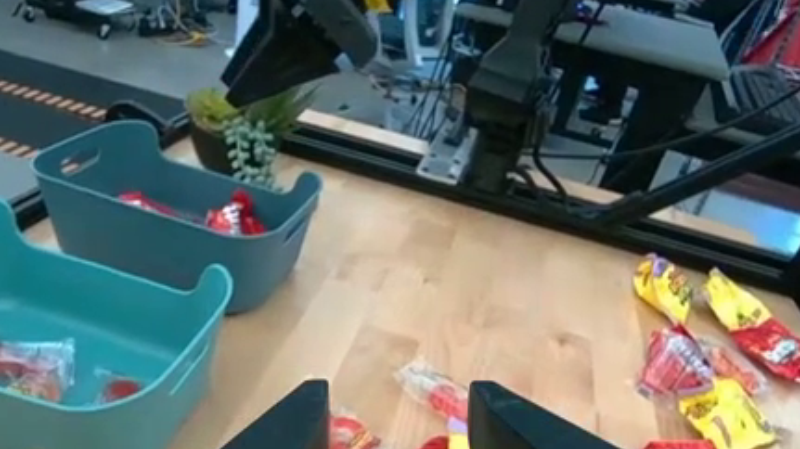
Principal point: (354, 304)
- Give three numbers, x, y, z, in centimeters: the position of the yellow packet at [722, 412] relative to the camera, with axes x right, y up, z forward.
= (27.5, -8.0, 44.5)
